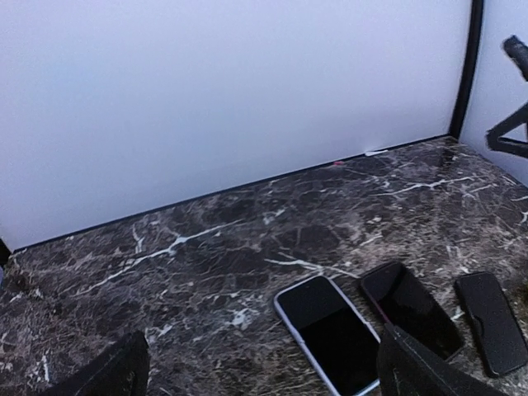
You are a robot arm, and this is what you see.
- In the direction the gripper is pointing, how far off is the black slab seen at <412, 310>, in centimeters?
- The axial distance from the jaws to the black slab seen at <412, 310> is 14.4 cm.
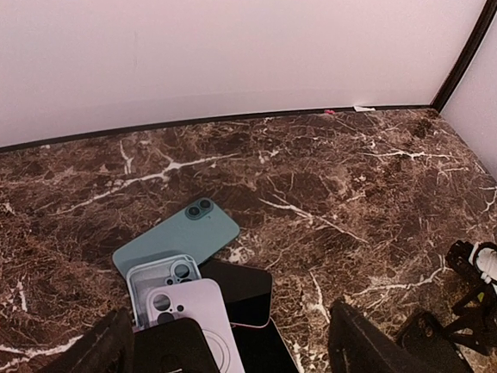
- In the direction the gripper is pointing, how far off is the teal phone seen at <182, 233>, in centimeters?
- The axial distance from the jaws to the teal phone seen at <182, 233> is 21.4 cm.
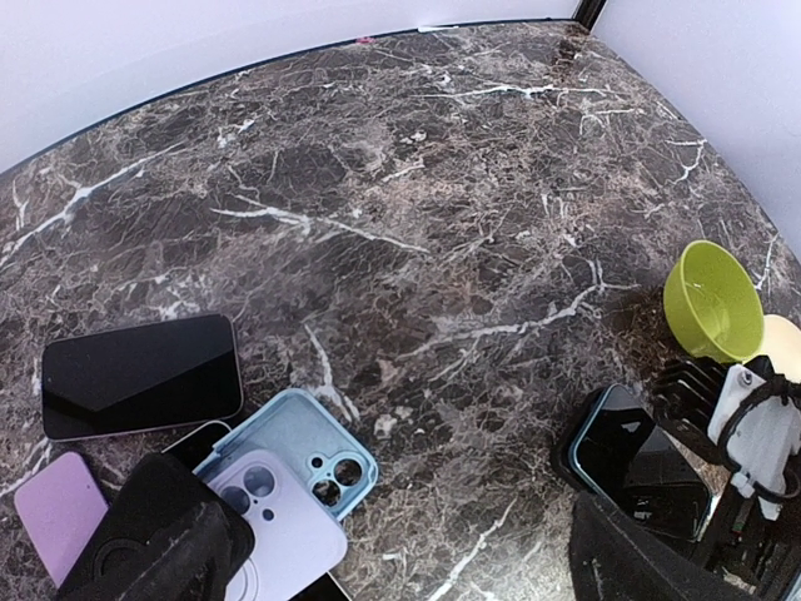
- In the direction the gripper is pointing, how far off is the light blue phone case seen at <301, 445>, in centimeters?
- The axial distance from the jaws to the light blue phone case seen at <301, 445> is 11.6 cm.
